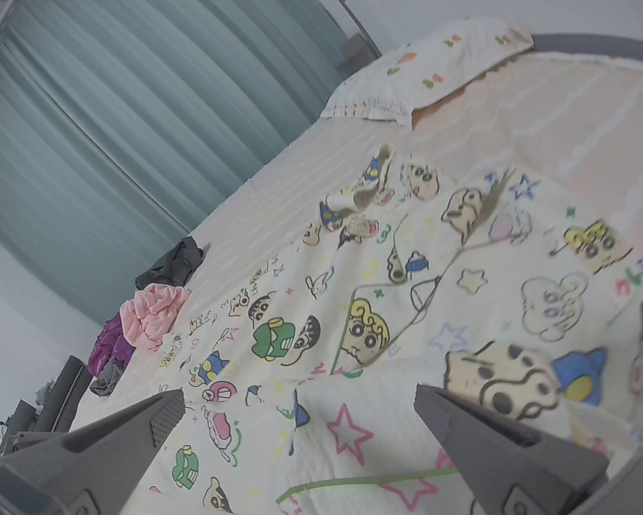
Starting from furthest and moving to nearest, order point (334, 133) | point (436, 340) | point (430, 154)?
1. point (334, 133)
2. point (430, 154)
3. point (436, 340)

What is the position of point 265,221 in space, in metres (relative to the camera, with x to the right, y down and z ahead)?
(-0.129, -0.084, 0.558)

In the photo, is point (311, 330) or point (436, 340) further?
point (311, 330)

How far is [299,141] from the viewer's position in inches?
42.26

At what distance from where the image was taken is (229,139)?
1397 millimetres

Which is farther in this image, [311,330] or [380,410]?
[311,330]

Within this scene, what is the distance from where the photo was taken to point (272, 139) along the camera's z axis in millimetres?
1457

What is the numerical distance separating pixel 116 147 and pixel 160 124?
14.52 inches

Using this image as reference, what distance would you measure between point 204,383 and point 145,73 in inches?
69.70

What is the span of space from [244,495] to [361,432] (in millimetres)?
117

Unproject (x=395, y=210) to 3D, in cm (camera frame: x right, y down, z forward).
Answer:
(8.5, -5.4, 27.7)

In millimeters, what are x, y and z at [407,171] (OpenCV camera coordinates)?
(96, -96, 263)

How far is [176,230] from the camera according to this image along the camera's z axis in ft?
5.250

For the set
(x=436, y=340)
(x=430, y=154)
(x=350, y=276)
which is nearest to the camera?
(x=436, y=340)

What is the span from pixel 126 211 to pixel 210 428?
6.210 feet

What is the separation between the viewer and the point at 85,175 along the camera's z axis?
1239mm

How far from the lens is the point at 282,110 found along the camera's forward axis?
4.535ft

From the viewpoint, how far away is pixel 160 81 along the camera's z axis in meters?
1.116

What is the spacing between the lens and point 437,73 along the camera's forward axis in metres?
0.394

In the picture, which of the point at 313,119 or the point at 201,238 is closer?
the point at 201,238

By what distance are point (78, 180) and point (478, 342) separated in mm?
2241

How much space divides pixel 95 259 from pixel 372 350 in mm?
2366

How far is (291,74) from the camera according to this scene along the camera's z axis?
1.303 m
